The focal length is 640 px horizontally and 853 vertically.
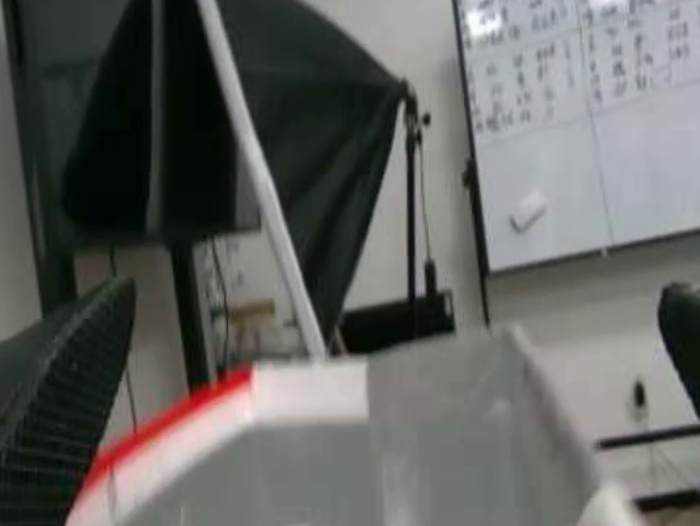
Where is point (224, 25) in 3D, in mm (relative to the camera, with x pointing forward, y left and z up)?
(1250, 243, 347)

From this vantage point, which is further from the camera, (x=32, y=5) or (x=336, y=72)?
(x=336, y=72)

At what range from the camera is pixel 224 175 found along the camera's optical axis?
1322 mm

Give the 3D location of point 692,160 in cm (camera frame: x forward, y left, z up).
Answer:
(238.1, -128.0, 28.3)

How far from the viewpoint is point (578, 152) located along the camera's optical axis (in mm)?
2431

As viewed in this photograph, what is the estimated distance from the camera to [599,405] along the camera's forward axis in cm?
280.2

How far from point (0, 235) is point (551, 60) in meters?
2.04

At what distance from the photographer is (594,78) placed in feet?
7.91

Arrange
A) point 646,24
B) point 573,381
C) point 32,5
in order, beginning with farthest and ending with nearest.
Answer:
point 573,381 > point 646,24 > point 32,5

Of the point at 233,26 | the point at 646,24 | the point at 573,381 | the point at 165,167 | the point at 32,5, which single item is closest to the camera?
the point at 32,5

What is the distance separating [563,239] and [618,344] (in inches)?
23.33

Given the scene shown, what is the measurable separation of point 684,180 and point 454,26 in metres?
0.96

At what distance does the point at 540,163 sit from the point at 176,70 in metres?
1.67

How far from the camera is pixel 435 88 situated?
9.029 feet

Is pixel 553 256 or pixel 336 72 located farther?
pixel 553 256

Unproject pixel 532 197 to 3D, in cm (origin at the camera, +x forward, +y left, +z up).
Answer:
(246.1, -70.7, 18.4)

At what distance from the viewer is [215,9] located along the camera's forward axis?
1222 mm

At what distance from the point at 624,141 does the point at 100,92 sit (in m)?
2.05

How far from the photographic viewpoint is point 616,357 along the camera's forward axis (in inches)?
109.96

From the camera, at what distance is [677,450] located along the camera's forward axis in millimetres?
2750

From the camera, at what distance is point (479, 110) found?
2.47m

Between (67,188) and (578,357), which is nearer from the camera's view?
(67,188)

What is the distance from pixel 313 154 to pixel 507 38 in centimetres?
140.1
